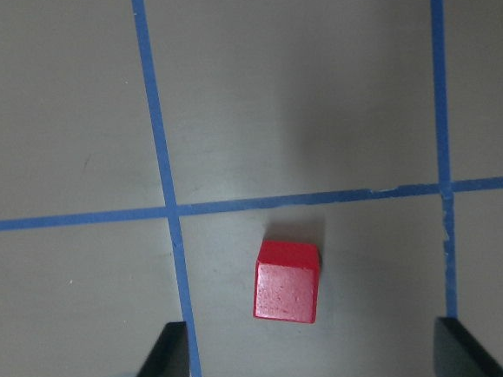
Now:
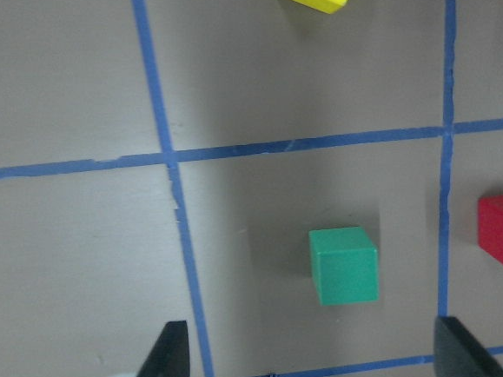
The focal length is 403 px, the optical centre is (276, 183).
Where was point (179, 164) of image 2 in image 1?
[454, 194]
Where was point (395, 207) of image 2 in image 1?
out of view
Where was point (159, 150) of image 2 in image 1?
[437, 181]
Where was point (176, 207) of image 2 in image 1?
[447, 238]
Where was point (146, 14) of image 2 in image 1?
[443, 49]
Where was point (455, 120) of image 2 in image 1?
out of view
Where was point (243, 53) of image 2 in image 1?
out of view
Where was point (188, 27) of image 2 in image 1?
[483, 60]
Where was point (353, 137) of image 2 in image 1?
out of view
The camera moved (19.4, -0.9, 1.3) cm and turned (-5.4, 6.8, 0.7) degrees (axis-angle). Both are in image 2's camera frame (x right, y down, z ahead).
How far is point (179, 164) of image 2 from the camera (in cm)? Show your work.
In image 1: (454, 194)
Lens distortion: small
Corrected for the turn = (454, 194) rotated by (5.4, -6.8, -0.7) degrees = (400, 154)
Disparity in x = 400 - 179 = 221 px
Pixels from centre = 400 - 276 = 124 px
Depth = (focal length · move right - pixels from centre · move ahead) / disparity = (403 · 19.4 - 124 · 1.3) / 221 = (7818.2 - 161.2) / 221 = 7657 / 221 = 34.6 cm
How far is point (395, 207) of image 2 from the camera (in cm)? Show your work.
In image 1: out of view, so can't triangulate
Estimated depth ≈ 36.9 cm
